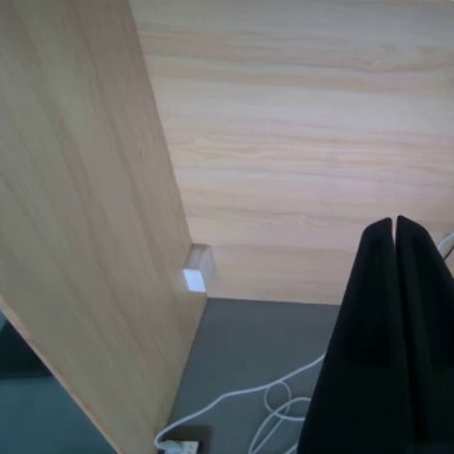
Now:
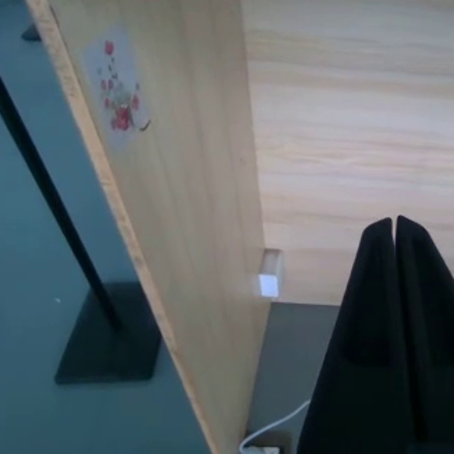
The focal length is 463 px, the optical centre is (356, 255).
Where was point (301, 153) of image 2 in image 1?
[212, 148]
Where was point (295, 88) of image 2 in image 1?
[196, 82]
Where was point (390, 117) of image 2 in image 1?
[293, 111]
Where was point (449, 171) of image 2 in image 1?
[361, 165]
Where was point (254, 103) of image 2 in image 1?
[158, 98]
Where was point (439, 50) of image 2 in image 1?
[330, 43]
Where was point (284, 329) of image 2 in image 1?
[214, 324]
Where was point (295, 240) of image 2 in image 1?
[221, 234]
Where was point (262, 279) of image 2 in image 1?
[187, 274]
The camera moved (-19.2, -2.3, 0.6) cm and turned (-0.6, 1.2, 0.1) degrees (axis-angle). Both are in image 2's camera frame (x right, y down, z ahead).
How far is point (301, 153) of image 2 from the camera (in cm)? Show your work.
Match in image 1: (212, 148)
Lens distortion: small
With the camera's turn undone = (212, 148) rotated by (0.6, -1.2, -0.1) degrees = (201, 142)
Disparity in x = 201 - 301 = -100 px
Pixels from centre = 201 - 356 = -155 px
Depth = (focal length * move right - pixels from centre * move ahead) / disparity = (463 * (-19.2) - (-155) * 0.6) / (-100) = (-8889.6 - (-93)) / (-100) = -8796.6 / (-100) = 88.0 cm
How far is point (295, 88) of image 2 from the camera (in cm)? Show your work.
Match in image 1: (196, 82)
Lens distortion: small
With the camera's turn undone = (196, 82) rotated by (0.6, -1.2, -0.1) degrees = (184, 75)
Disparity in x = 184 - 295 = -111 px
Pixels from centre = 184 - 356 = -172 px
Depth = (focal length * move right - pixels from centre * move ahead) / disparity = (463 * (-19.2) - (-172) * 0.6) / (-111) = (-8889.6 - (-103.2)) / (-111) = -8786.4 / (-111) = 79.2 cm
